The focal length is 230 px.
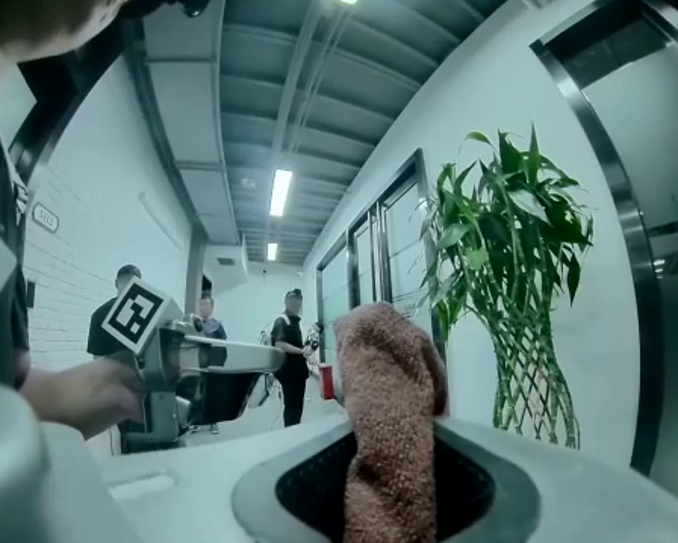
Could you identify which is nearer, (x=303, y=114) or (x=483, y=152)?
(x=483, y=152)

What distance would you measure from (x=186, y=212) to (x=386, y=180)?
132.94 inches

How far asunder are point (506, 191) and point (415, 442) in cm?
73.0

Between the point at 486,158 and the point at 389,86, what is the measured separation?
56.12 inches

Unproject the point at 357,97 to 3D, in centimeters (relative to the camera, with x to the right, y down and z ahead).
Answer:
(11.0, -174.6, 204.5)

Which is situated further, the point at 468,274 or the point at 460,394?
the point at 460,394

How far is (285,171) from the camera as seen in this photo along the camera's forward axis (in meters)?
2.73

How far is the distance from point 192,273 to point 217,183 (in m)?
1.91

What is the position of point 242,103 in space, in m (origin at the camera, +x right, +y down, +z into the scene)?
(-1.035, -1.688, 2.084)

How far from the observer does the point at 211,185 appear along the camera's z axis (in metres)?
2.80

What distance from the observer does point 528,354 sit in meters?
0.49

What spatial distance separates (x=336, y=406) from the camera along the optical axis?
331.6 cm

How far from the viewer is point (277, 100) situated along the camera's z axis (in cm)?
208.4

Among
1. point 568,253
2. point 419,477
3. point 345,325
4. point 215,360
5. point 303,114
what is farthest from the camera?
point 303,114

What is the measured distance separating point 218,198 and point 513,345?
360.7 cm

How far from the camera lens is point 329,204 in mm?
3934

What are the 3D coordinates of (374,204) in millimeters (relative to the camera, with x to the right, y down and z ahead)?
(372, -738, 2474)

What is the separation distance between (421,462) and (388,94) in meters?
2.68

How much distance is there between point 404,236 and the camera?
197.5cm

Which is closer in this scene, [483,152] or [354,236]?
[483,152]

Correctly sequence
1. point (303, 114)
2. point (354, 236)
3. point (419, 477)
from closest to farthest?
1. point (419, 477)
2. point (303, 114)
3. point (354, 236)

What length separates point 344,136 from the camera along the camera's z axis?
2.54 meters

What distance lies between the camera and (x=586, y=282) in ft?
1.89
